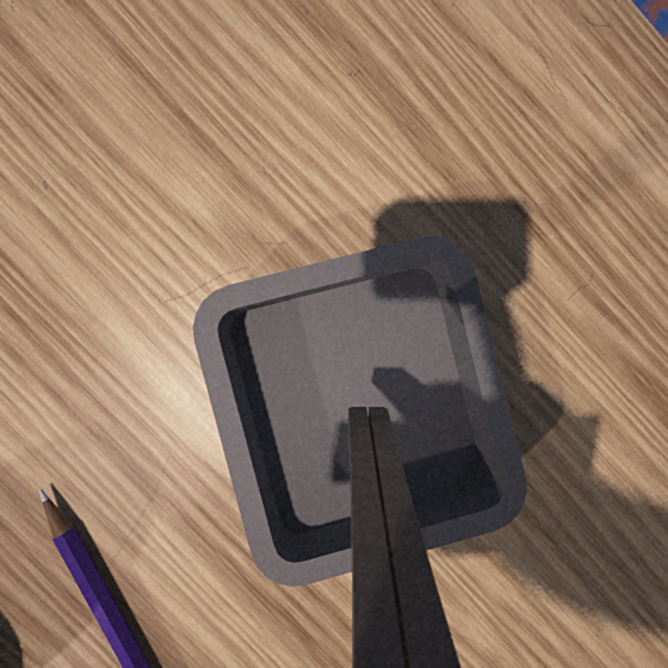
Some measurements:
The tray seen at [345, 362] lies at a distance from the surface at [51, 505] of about twelve centimetres.
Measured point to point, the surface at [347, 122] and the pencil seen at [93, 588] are twenty centimetres apart.
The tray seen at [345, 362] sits fourteen centimetres from the camera.
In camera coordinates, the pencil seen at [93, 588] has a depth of thirteen centimetres.
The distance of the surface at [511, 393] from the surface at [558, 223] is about seven centimetres.
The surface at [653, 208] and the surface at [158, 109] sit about twenty centimetres from each other.
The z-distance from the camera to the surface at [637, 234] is fourteen centimetres.
